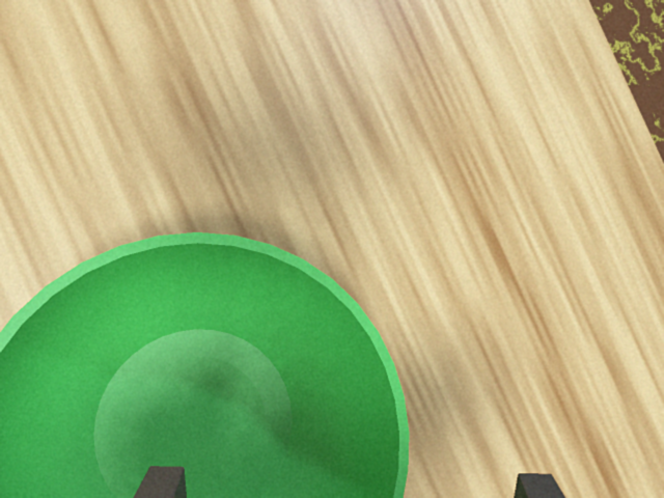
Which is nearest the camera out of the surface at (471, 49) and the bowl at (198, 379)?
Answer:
The bowl at (198, 379) is nearer.
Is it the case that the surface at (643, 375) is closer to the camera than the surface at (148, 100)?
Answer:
no
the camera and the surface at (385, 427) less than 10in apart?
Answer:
yes
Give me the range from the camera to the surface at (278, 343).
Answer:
Estimated at 7.5in.
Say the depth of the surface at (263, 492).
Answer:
The depth is 7.4in.
